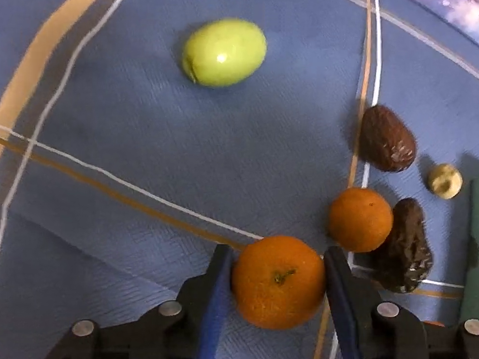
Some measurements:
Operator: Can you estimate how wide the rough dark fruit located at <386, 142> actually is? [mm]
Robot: 41 mm
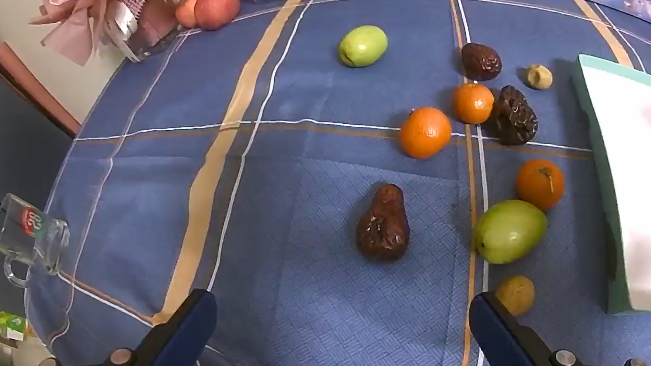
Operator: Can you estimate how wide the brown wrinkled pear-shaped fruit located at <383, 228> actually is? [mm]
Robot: 31 mm
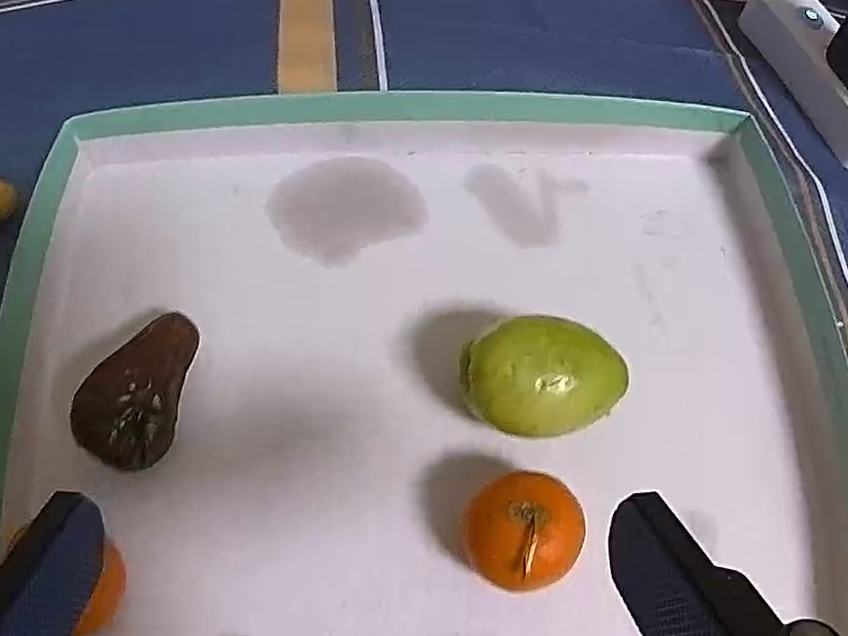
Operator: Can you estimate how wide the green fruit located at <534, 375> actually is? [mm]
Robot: 36 mm
